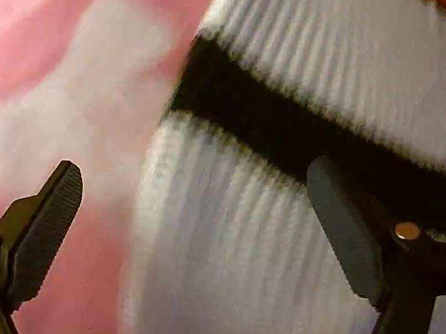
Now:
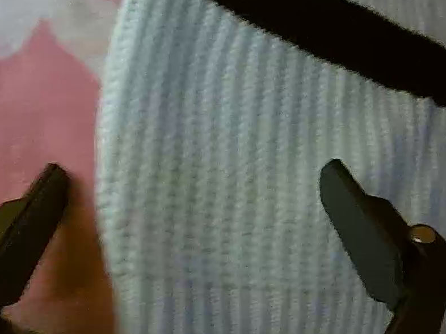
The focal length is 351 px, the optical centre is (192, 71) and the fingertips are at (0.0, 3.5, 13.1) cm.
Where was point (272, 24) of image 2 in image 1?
[299, 174]
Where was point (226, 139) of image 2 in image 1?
[238, 305]
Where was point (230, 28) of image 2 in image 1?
[256, 185]
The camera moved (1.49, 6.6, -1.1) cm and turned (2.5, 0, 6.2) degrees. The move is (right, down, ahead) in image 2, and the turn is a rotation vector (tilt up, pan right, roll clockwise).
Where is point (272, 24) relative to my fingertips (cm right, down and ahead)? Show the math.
Match in image 1: (299, 174)
Lens distortion: large, but it has little effect on this depth
Corrected for the turn = (299, 174) rotated by (-2.5, 0, -6.2) degrees = (312, 178)
Parallax in y = 178 - 24 = 154 px
Pixels from centre = 178 - 71 = 107 px
Depth = (focal length * move down - pixels from centre * move ahead) / parallax = (351 * 6.6 - 107 * (-1.1)) / 154 = (2316.6 - (-117.7)) / 154 = 2434.3 / 154 = 15.8 cm
Right of the camera = (x - centre x) * depth / focal length = (272 - 192) * 15.8 / 351 = 3.6 cm
Down from the camera = (y - centre y) * depth / focal length = (24 - 71) * 15.8 / 351 = -2.1 cm
Offset = (right, down, depth) - fingertips = (3.6, -2.1, 15.8) - (0.0, 3.5, 13.1) = (3.6, -5.6, 2.7) cm
If I closed now, would that point be between the fingertips? no
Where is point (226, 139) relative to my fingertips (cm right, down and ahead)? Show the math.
Match in image 1: (238, 305)
Lens distortion: too large to triangulate
Depth ≈ 12.3 cm
Right of the camera = (x - centre x) * depth / focal length = (226 - 192) * 12.3 / 351 = 1.2 cm
Down from the camera = (y - centre y) * depth / focal length = (139 - 71) * 12.3 / 351 = 2.4 cm
Offset = (right, down, depth) - fingertips = (1.2, 2.4, 12.3) - (0.0, 3.5, 13.1) = (1.2, -1.1, -0.8) cm
If I closed now, would that point be between the fingertips? maybe
